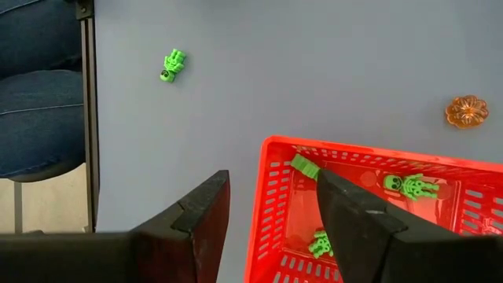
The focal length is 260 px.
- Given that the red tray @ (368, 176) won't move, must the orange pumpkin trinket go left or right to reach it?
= left
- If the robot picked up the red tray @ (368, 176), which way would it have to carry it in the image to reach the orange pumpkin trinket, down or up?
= up
